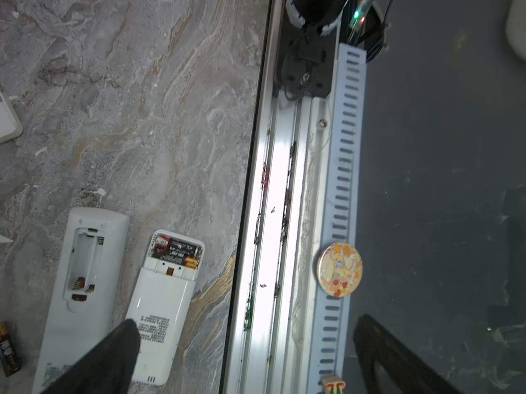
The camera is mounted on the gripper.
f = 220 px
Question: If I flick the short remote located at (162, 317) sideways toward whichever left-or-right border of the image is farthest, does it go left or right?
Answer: Right.

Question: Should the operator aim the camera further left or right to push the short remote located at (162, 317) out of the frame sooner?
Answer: Right.

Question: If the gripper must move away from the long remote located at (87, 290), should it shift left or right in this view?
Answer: Right.

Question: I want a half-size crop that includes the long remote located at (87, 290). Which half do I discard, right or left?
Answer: Right.

